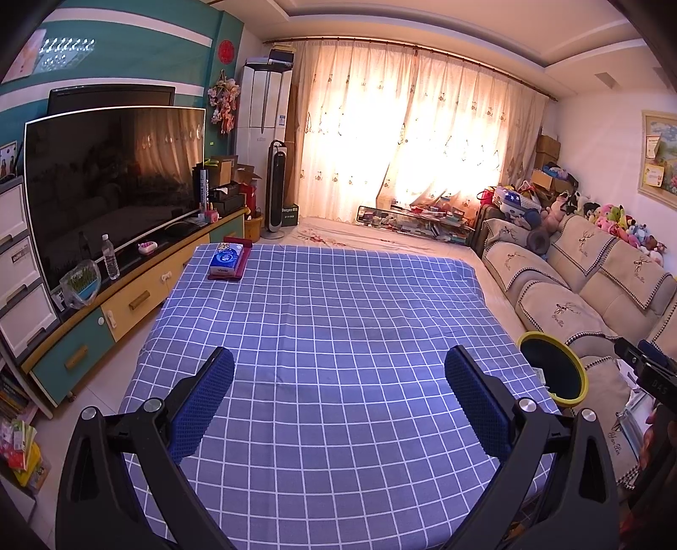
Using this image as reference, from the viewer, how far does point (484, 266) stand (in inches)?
82.46

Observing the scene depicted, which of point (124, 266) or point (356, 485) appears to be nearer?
point (356, 485)

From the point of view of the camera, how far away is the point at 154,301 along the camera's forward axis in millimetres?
1252

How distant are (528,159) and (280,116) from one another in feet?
9.28

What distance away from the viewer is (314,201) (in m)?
2.95

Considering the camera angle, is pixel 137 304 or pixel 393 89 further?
pixel 393 89

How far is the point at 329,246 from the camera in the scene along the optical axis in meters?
2.06

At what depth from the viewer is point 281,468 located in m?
0.20

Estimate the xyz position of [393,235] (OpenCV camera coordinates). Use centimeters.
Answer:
(57.1, -43.6, 251.9)

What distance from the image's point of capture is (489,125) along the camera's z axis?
2.18 meters

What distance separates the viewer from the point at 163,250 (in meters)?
1.28

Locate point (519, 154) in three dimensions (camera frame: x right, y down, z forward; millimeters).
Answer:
(2140, -1453, 2215)

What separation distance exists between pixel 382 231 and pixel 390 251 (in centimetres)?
50.2

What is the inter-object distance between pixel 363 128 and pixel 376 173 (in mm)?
540

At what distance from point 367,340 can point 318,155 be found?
9.140 feet

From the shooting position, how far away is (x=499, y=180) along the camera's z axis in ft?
8.02

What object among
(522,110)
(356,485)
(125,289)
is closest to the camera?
(356,485)

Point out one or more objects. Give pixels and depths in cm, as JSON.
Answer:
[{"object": "red tray", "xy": [242, 262], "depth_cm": 51.2}, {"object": "TV cabinet", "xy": [127, 291], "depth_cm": 103.0}, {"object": "blue checked tablecloth", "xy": [338, 321], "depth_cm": 41.5}]
